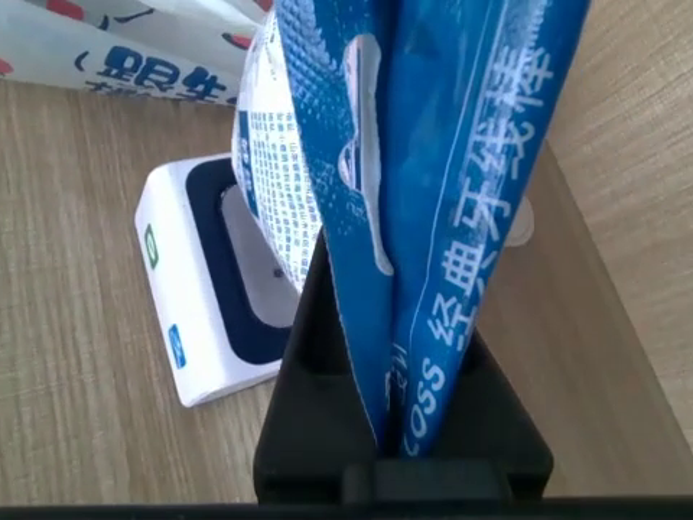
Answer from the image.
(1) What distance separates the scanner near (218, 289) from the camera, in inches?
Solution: About 6.8 in.
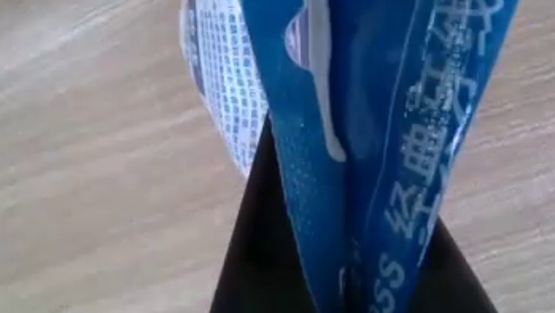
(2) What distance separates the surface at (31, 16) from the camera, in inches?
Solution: About 8.8 in.
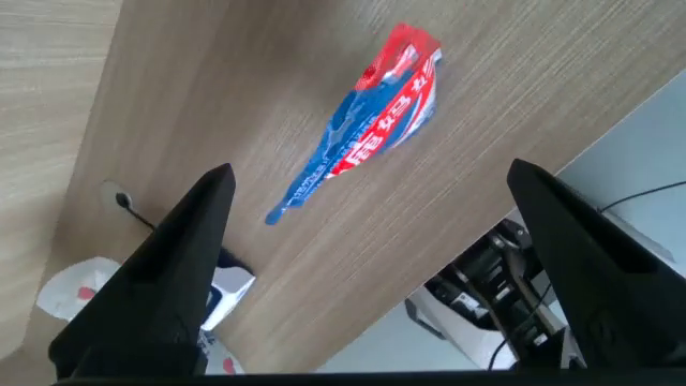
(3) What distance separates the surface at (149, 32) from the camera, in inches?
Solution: About 15.8 in.
